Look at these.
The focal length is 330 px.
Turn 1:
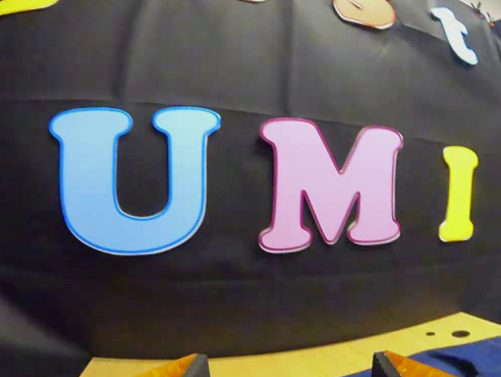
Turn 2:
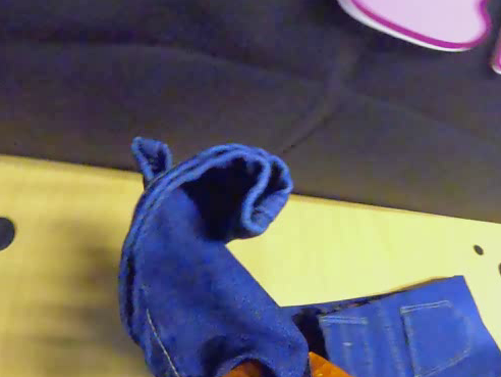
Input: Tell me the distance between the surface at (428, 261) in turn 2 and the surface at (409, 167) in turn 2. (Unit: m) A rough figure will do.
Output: Just about 0.23 m.
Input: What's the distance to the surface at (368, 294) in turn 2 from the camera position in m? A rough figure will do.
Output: That's 0.41 m.
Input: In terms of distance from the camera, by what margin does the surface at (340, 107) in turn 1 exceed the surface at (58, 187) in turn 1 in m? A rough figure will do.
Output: The gap is 0.14 m.
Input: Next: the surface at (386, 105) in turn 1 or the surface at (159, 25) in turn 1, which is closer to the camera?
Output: Pretty sure it's the surface at (159, 25) in turn 1.
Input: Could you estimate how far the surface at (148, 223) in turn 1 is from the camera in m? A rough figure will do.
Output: That's 0.61 m.
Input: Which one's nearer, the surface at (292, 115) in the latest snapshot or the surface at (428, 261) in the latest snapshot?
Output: The surface at (292, 115) in the latest snapshot is nearer the lens.
